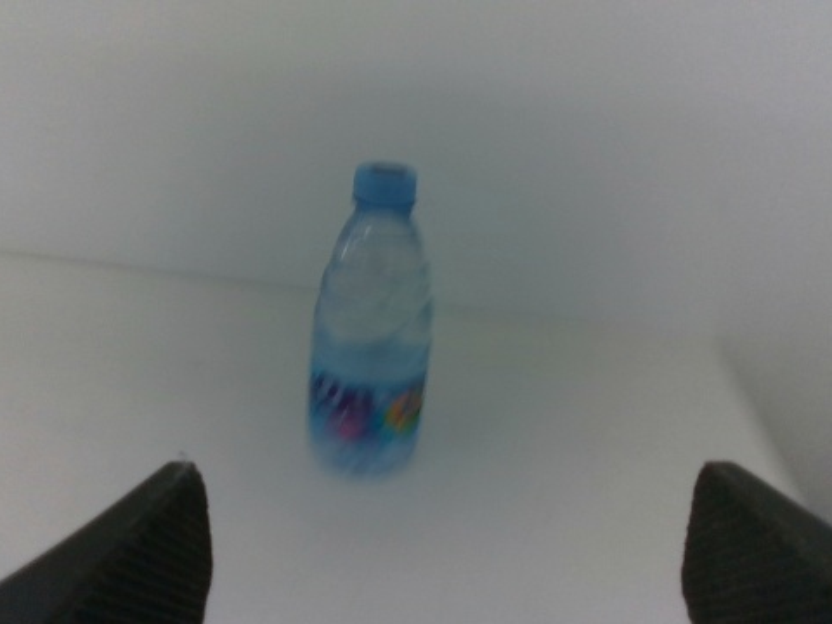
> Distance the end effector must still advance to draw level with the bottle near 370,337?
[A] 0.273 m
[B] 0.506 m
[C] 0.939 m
[A]
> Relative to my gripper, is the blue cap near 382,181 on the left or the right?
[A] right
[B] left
[B]
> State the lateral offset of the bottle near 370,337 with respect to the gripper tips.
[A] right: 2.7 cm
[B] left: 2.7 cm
[B]
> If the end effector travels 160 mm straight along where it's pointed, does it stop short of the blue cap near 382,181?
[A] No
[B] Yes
[B]
